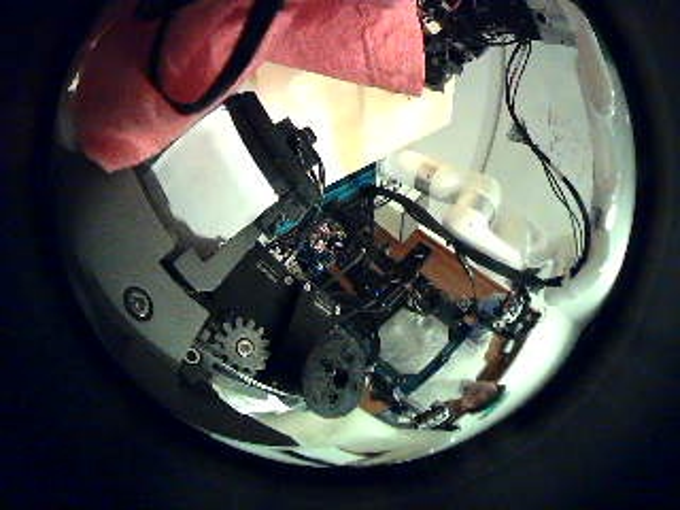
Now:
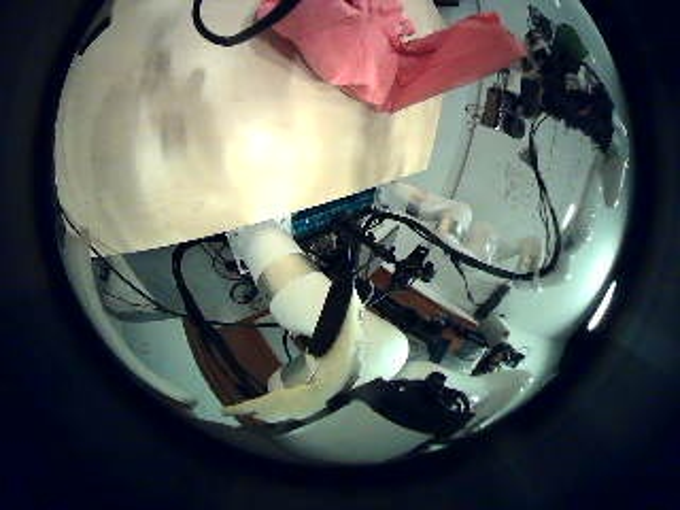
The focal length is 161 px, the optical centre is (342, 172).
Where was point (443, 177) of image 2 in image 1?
[476, 128]
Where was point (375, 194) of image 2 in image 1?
[375, 171]
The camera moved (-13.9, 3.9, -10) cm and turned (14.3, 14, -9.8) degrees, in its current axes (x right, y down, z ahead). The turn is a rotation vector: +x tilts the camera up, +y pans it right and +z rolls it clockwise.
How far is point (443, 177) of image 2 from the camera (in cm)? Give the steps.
Same point in image 1: (476, 128)
Lens distortion: too large to triangulate
Depth by eye: about 113.6 cm
